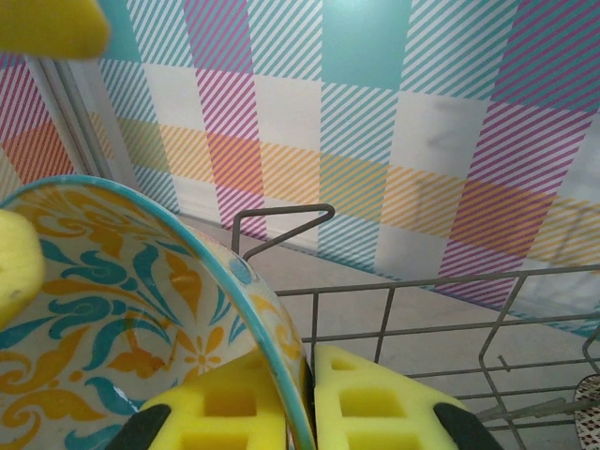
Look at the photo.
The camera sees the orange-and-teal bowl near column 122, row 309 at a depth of 0.13 m.
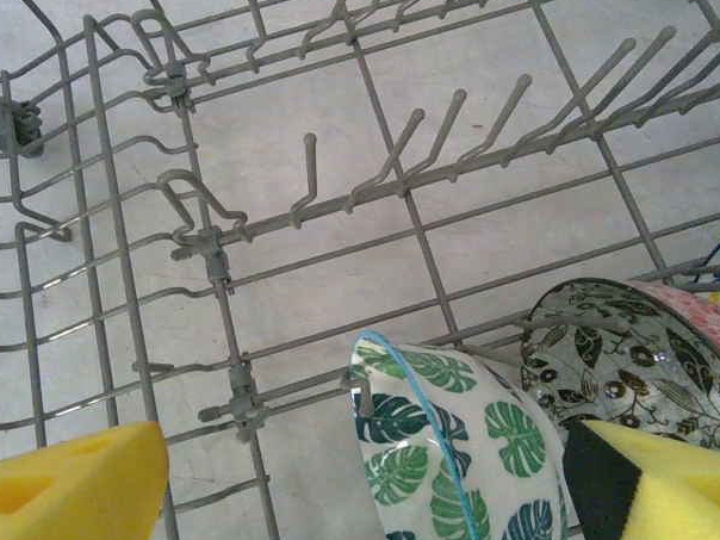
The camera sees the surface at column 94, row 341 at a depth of 0.28 m.
